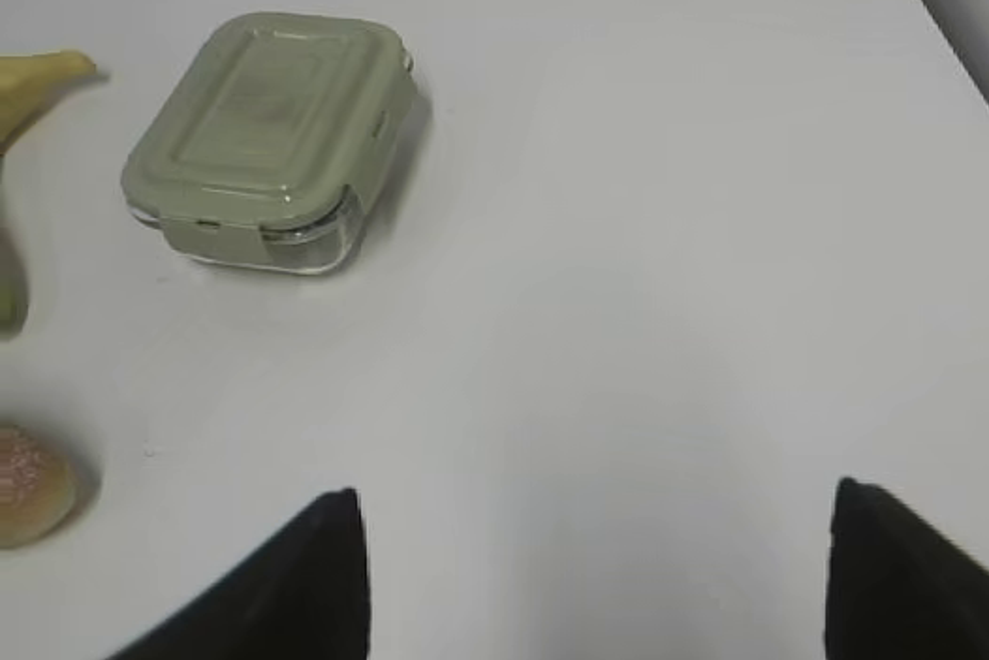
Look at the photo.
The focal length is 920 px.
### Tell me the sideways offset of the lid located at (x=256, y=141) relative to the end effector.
0.143 m to the left

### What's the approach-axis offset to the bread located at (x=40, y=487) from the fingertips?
0.196 m

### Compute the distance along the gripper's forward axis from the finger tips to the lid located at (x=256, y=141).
0.314 m

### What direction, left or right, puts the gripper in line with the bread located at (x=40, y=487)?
left

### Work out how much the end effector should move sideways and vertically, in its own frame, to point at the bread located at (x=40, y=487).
0.200 m to the left / 0.109 m down

